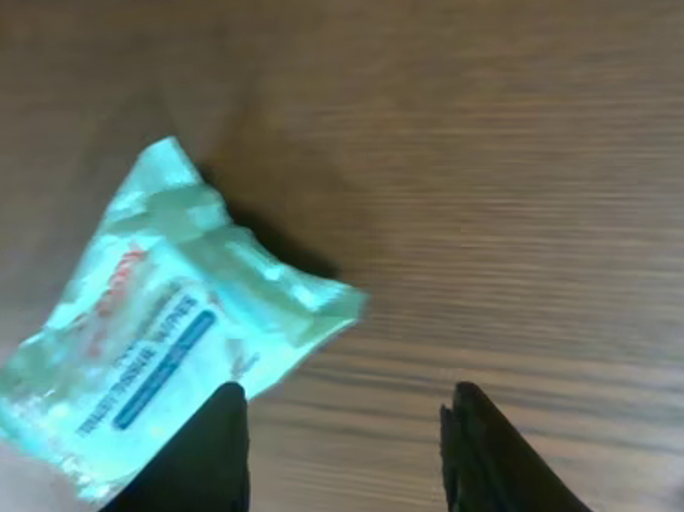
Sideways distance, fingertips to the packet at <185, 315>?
4.4 centimeters to the left.
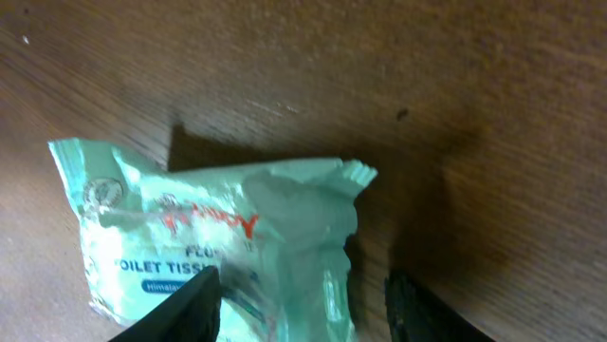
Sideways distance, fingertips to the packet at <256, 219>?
1.2 centimeters to the left.
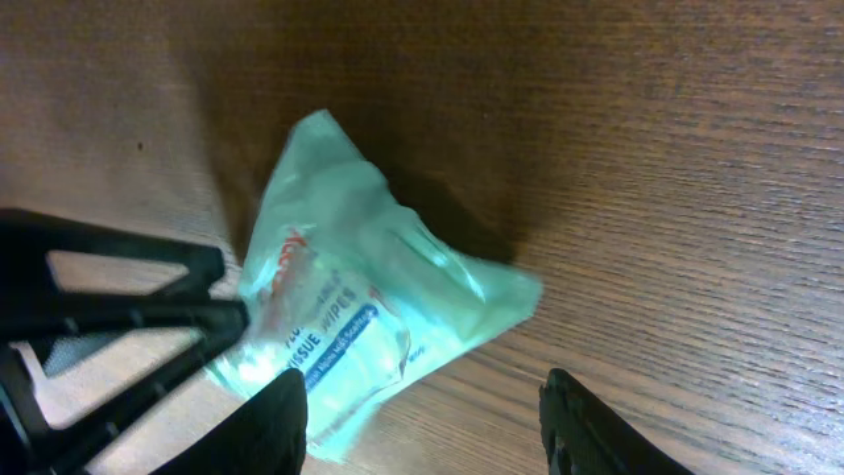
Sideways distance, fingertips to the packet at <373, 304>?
1.2 centimeters to the left.
